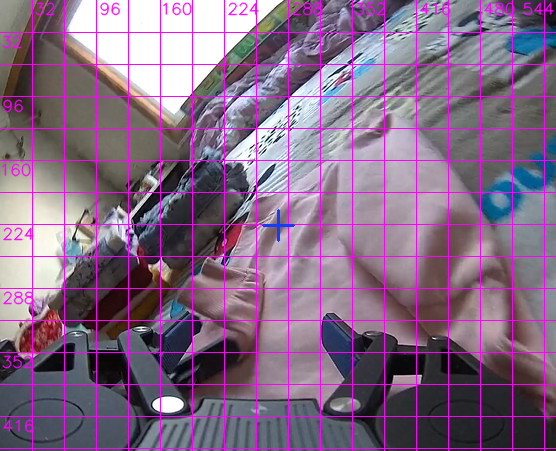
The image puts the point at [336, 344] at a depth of 0.4 feet.
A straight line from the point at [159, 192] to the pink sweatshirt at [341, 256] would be 6.7 feet long.
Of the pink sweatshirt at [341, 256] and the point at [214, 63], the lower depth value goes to the pink sweatshirt at [341, 256].
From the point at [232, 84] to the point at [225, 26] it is 1.3 feet.
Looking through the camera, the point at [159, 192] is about 6.6 feet away.
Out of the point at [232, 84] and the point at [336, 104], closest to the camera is the point at [336, 104].
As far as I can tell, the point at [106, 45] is 5.3 feet from the camera.
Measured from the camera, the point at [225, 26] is 5.1 feet away.
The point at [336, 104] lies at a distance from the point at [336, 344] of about 1.7 feet.
